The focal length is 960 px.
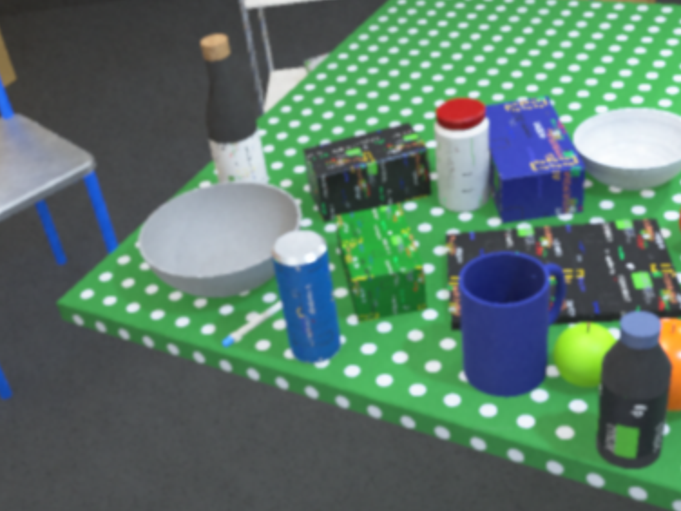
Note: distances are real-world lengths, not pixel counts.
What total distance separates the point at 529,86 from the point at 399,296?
0.520m

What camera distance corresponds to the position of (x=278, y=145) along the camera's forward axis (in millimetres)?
1345

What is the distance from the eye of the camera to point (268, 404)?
2101 mm

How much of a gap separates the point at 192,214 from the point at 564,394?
19.48 inches

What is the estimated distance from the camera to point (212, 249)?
3.767 ft

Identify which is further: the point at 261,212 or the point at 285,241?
the point at 261,212

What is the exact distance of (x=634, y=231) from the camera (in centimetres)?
106.9

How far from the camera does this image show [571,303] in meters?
0.984

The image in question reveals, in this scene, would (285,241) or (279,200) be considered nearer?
(285,241)

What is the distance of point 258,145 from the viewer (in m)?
1.150

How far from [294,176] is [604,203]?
0.391 metres

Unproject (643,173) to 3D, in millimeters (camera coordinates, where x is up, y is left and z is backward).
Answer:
(90, -334, -1098)

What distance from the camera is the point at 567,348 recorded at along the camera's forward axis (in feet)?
2.887

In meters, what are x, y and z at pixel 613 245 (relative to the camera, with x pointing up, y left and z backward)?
(0.010, -0.290, -1.053)

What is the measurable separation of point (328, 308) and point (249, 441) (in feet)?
3.773

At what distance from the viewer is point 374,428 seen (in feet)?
6.595
